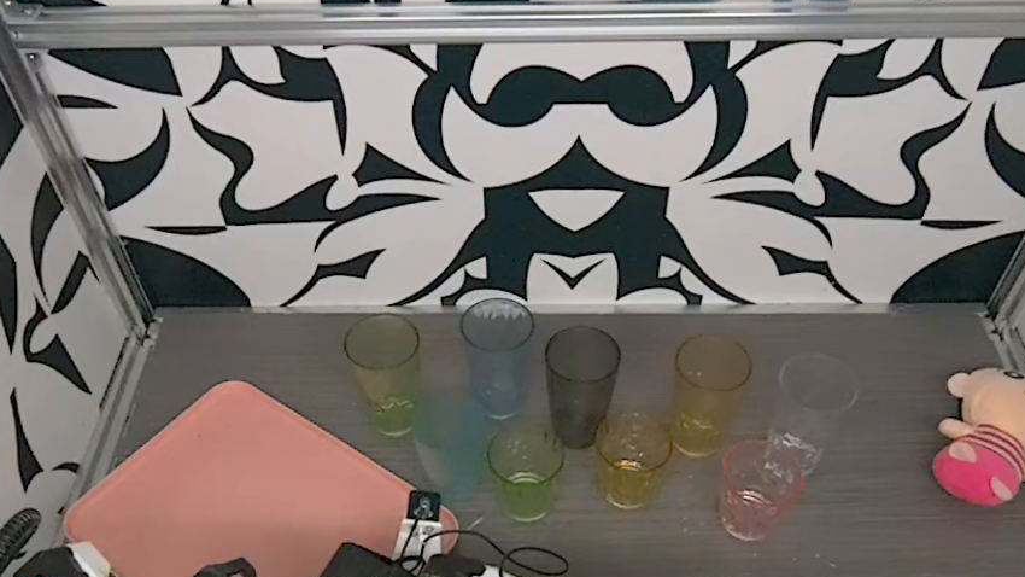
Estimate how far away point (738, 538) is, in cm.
102.4
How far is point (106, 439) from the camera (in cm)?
116.4
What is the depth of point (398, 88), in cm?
103.9
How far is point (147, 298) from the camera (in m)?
1.28
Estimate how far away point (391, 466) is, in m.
1.06
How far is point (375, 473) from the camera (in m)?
1.06
